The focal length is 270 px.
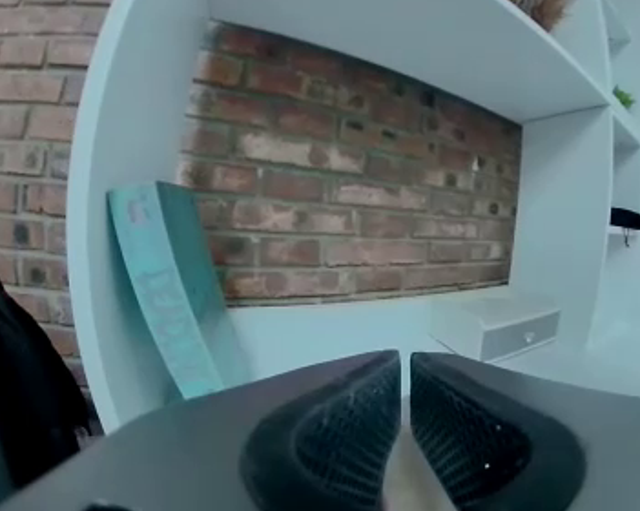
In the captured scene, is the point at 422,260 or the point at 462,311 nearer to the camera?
the point at 462,311

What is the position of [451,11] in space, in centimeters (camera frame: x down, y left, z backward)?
(-29.7, -14.1, -23.0)

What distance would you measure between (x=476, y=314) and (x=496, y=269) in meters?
0.358

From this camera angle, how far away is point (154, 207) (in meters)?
0.183

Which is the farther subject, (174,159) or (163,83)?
(174,159)

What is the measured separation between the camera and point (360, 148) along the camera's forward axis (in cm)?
49.6

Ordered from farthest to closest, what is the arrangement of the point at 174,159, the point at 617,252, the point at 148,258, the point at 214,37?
the point at 617,252 > the point at 214,37 > the point at 174,159 > the point at 148,258

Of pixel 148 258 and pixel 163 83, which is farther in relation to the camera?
pixel 163 83

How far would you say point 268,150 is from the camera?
45.5 centimetres

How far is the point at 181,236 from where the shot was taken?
228mm

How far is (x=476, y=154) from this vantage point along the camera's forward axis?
22.57 inches

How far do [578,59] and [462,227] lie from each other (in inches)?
18.81

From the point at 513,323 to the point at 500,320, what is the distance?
0.085ft

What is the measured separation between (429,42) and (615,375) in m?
0.630

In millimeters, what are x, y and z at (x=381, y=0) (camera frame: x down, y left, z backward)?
(-306, -55, -246)

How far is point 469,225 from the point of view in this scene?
609 mm

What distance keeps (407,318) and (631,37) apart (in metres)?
0.987

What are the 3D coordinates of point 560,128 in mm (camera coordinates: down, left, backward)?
(-267, -500, -397)

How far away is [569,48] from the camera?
1.055 feet

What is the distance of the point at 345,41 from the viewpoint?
13.92 inches

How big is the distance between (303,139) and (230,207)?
16.8cm

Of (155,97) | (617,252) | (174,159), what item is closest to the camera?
(155,97)

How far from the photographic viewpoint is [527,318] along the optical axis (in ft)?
1.292
